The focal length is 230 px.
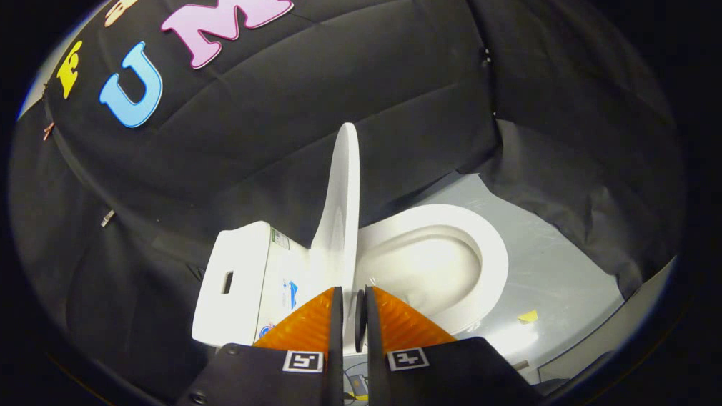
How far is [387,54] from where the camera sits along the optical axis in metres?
0.54

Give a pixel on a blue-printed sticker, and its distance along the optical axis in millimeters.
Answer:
(292,294), 473 millimeters

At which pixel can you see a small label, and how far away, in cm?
[279,239], 53.6 cm

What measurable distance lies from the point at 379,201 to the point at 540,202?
0.70 m

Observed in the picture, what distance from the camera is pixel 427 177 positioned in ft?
3.03

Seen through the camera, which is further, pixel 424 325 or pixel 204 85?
pixel 204 85

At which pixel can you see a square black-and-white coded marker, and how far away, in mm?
(303, 361), 63 mm

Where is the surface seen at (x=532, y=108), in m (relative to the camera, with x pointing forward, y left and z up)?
(0.620, -0.637, 0.389)

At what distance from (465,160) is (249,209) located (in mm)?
918

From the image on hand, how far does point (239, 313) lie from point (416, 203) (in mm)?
902

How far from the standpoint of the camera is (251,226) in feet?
1.75

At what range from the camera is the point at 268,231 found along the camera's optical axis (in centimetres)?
51.8

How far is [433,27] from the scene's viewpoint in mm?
480

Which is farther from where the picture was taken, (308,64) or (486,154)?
(486,154)

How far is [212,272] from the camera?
45.5 centimetres

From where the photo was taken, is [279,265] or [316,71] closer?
[279,265]

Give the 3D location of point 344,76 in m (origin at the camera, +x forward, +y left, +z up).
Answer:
(0.570, 0.042, 0.407)

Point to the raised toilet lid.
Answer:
(342, 215)

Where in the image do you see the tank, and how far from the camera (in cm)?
[231,286], 40.7 cm

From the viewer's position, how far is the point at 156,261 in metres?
0.82

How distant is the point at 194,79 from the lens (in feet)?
1.52

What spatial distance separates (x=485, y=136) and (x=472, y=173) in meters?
0.24
